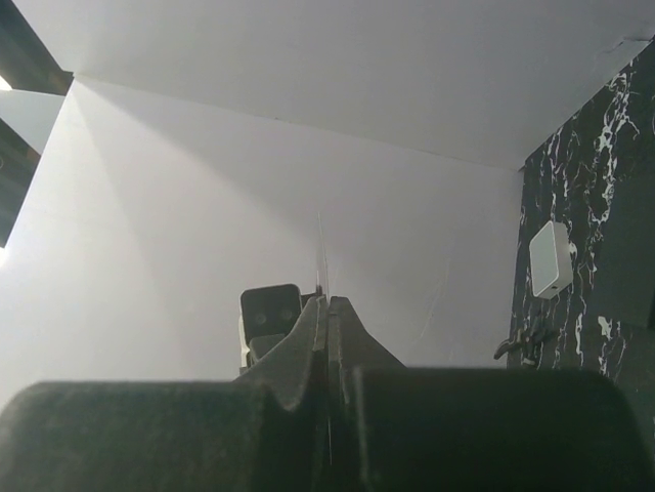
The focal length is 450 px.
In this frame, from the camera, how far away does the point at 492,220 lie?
34.56 inches

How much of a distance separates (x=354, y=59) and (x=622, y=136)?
395mm

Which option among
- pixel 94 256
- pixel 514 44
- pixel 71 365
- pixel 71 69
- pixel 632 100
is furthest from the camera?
pixel 71 69

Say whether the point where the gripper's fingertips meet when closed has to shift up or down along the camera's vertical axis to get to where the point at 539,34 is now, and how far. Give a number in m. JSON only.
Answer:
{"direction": "up", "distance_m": 0.299}

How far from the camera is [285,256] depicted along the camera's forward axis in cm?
84.0

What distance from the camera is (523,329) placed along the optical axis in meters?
0.716

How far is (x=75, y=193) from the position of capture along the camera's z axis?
0.857 meters

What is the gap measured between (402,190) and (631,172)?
1.389 feet

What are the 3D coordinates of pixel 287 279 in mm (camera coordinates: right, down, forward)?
(-75, 62, 827)

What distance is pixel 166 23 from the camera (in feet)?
2.299

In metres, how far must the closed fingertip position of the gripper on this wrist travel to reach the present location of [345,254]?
0.698

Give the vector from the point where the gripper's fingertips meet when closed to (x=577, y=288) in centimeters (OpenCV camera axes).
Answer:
(33.7, 3.7, 43.9)

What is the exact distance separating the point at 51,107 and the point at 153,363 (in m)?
0.683

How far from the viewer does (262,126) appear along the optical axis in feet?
2.984

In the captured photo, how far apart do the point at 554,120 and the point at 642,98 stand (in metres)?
0.197

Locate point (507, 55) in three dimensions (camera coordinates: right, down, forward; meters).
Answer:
(0.256, -0.271, 0.627)

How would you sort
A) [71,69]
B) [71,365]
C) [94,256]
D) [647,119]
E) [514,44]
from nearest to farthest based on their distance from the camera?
1. [647,119]
2. [514,44]
3. [71,365]
4. [94,256]
5. [71,69]

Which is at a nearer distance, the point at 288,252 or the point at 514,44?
the point at 514,44

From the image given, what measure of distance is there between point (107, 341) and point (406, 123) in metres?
0.670

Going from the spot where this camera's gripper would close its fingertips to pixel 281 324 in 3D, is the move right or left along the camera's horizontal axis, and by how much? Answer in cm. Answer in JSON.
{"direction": "left", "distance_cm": 3.2}

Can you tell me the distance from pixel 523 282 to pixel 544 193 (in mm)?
156

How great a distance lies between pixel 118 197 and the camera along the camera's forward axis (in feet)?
2.814

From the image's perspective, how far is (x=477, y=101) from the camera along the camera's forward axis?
0.732 metres

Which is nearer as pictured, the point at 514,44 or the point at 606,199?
the point at 606,199

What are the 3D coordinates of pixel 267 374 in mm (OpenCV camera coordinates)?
(-11, 24, 82)

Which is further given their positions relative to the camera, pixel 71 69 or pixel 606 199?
pixel 71 69

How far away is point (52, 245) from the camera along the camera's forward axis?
82.9 cm
